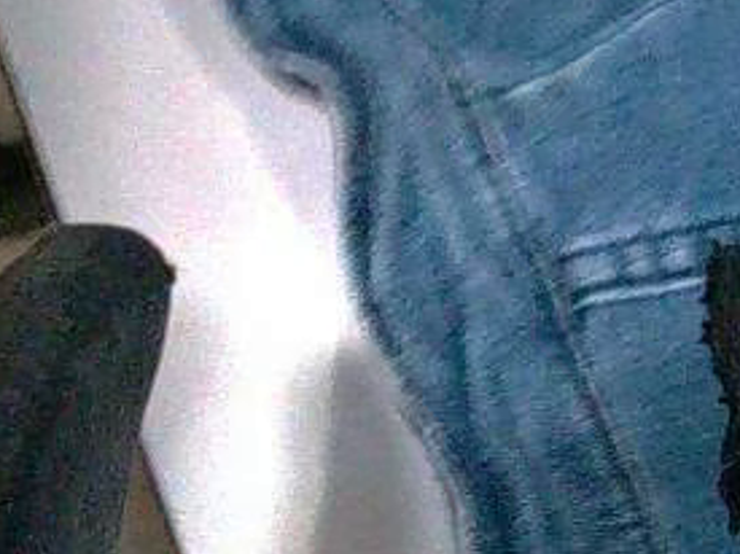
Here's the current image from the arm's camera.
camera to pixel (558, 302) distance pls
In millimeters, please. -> roughly 175 mm
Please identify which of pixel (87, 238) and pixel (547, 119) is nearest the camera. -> pixel (87, 238)
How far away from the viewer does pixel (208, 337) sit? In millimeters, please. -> roughly 168 mm
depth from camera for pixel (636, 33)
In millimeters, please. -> roughly 188 mm
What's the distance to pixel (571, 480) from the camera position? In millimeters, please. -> roughly 166 mm
